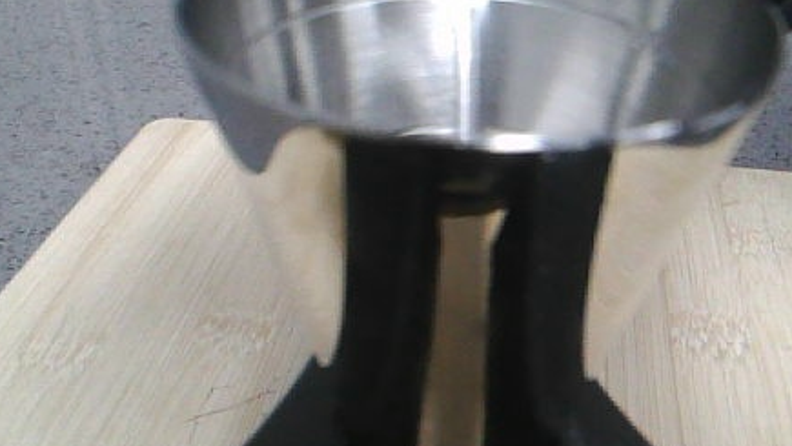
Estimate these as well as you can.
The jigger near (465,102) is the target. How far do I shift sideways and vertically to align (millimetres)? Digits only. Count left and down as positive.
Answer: (-2, -41)
